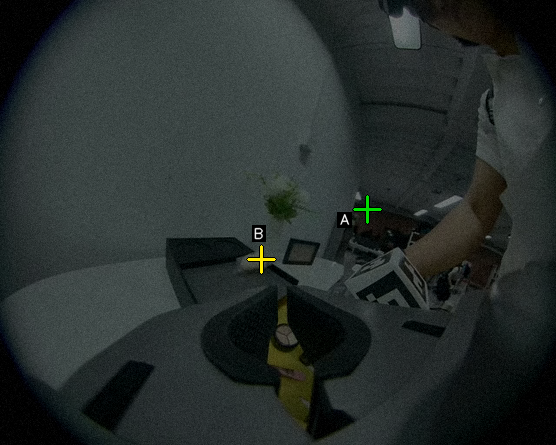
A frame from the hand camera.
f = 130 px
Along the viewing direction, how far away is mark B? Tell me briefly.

From the viewpoint of this photo, mark B is 11.4 inches away.

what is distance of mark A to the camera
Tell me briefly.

Measured from the camera, mark A is 163.1 inches away.

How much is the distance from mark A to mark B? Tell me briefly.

Straight-line distance, mark A to mark B: 194.8 inches.

